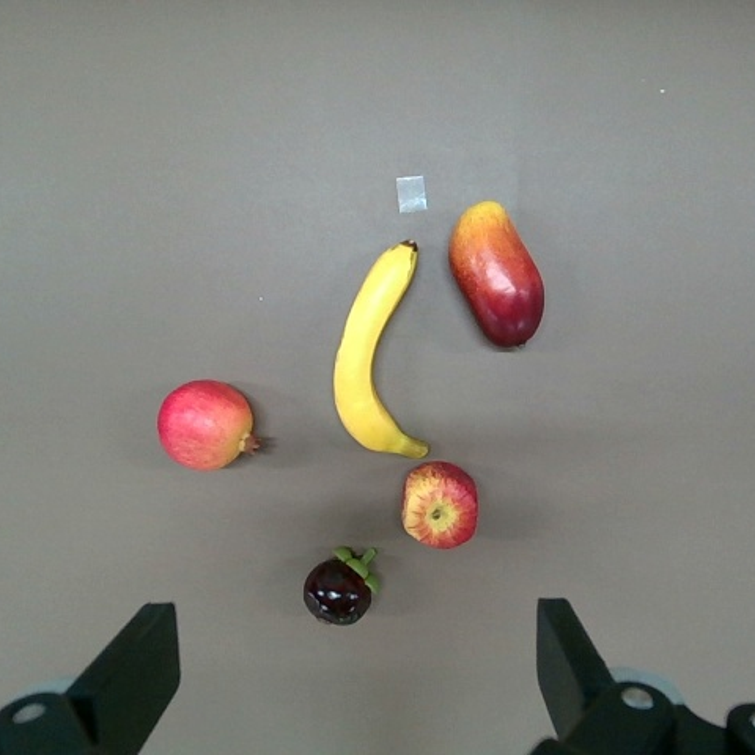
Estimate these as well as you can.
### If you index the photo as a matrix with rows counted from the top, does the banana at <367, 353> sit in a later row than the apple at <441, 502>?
No.

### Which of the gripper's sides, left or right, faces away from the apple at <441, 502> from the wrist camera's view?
Left.

